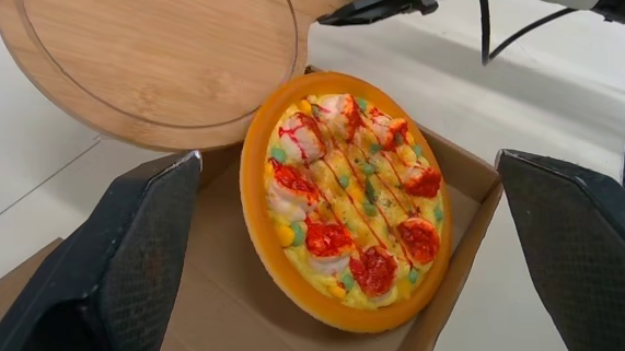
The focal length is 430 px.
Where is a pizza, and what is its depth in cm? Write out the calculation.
Location: (343, 194)
Endpoints: (286, 84), (405, 322)
Span in pixels = sqrt((405 - 286)^2 + (322 - 84)^2) = 266 px
Real span ≈ 15.9 cm
Distance from the camera = focal length * real span / span in pixels = 430 * 15.9 / 266 = 25.7 cm
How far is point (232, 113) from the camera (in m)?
0.274
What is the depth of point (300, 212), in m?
0.245
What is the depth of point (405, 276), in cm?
26.3
